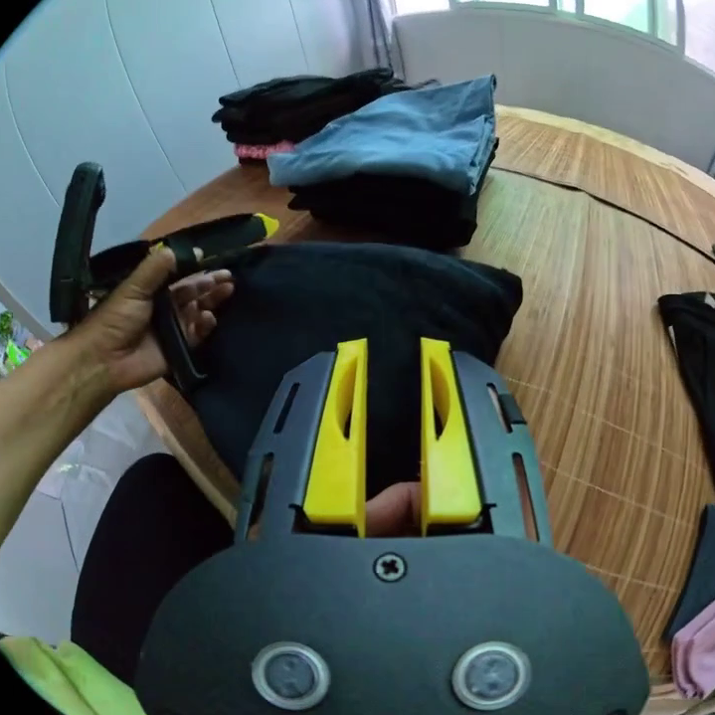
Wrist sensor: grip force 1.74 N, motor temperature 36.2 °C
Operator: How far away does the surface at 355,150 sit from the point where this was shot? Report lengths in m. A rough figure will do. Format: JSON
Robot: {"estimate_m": 0.37}
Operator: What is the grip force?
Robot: The grip force is 1.74 N.
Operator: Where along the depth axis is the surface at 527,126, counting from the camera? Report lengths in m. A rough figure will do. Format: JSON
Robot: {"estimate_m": 0.74}
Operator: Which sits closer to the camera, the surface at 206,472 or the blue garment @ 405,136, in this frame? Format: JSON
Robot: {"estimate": "surface at 206,472"}
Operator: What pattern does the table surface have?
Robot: Thin wood-like stripes
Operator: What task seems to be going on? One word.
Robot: Folding
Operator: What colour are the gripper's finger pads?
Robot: The gripper's finger pads are yellow.
